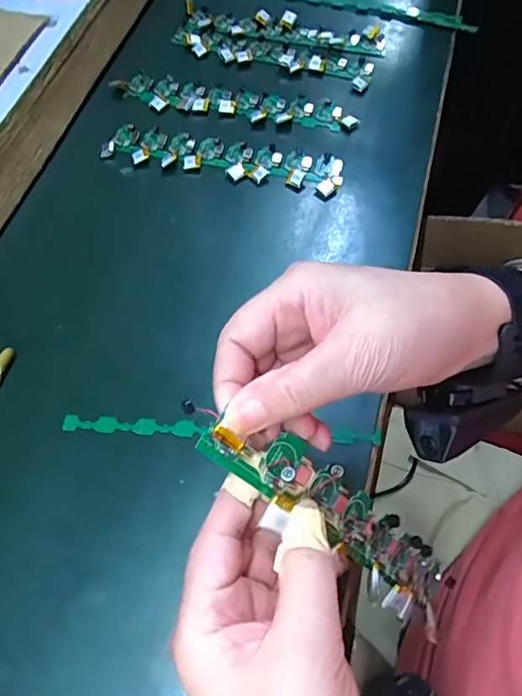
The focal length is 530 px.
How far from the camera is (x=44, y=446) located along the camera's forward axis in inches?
14.77

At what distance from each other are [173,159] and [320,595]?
404 mm

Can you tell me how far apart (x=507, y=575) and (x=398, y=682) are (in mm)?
141

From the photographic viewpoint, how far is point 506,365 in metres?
0.250

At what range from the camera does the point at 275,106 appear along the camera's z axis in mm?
530

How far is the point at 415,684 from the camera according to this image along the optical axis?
0.777ft

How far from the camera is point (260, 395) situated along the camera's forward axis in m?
0.223

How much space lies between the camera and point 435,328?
225 mm

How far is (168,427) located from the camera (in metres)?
0.378

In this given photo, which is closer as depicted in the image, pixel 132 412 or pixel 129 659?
pixel 129 659

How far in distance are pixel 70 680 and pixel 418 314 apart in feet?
0.937

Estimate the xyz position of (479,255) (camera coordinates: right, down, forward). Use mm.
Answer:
(275, -117, 667)

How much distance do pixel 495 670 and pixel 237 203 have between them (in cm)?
39.4

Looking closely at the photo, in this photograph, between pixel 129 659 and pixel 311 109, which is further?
pixel 311 109

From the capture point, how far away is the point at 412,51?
59.1 cm

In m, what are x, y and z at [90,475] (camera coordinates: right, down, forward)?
(-0.118, 0.088, 0.367)

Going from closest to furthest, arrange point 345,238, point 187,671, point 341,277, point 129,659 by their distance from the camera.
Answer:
point 187,671 < point 341,277 < point 129,659 < point 345,238

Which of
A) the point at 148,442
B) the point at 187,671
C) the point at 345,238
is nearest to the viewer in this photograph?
the point at 187,671

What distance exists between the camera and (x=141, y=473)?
36.6 cm

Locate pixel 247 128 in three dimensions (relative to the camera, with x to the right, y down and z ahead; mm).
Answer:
(-14, -216, 521)

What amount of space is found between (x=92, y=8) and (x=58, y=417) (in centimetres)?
40.8

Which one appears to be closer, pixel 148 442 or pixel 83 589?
pixel 83 589

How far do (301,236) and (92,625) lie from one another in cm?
32.5
